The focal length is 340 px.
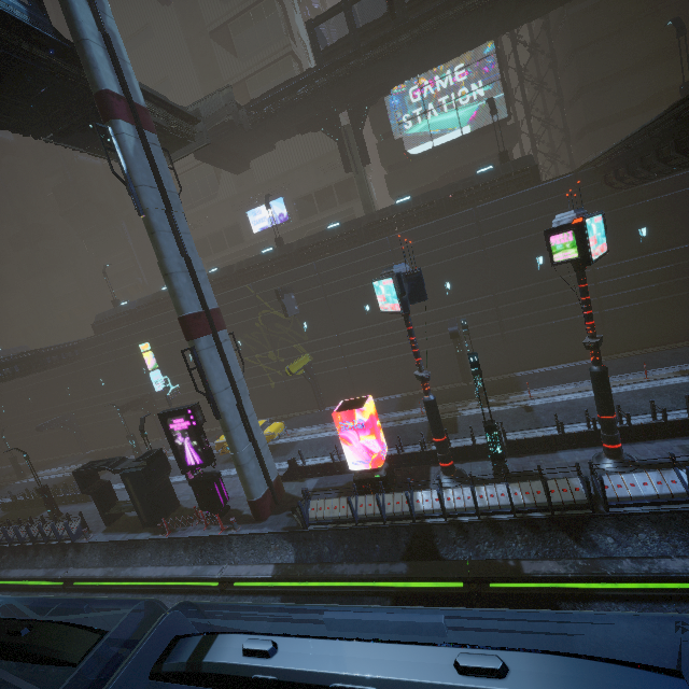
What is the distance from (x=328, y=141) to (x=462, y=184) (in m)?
21.7

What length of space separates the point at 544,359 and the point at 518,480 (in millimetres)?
14335

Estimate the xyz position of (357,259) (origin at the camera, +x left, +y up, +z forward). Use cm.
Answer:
(-102, 642, 2619)

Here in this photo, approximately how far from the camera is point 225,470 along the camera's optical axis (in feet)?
76.0

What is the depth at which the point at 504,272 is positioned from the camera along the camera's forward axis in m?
23.7

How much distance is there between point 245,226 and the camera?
4397cm

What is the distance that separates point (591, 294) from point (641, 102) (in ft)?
64.6

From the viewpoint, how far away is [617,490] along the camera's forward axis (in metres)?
11.4

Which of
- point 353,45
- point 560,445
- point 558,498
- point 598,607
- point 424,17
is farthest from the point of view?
point 353,45

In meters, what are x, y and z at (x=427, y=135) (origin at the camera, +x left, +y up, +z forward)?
(-7.72, 19.37, 31.88)

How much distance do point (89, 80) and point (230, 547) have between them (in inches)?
797

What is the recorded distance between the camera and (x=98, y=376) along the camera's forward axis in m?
36.7

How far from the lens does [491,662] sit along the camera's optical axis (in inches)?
140

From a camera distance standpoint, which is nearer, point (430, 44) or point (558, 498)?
point (558, 498)

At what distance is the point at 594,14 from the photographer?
2700 cm

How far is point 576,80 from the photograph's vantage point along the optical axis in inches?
1124

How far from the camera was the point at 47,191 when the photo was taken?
5134 centimetres

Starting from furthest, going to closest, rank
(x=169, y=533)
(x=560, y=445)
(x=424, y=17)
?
(x=424, y=17) > (x=169, y=533) > (x=560, y=445)

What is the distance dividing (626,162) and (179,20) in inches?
1947

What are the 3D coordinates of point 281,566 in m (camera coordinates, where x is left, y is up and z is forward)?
(2.50, -8.82, 13.66)

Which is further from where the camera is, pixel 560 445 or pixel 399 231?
pixel 399 231

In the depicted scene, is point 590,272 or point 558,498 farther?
point 590,272

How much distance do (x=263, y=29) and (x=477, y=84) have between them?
2566 cm
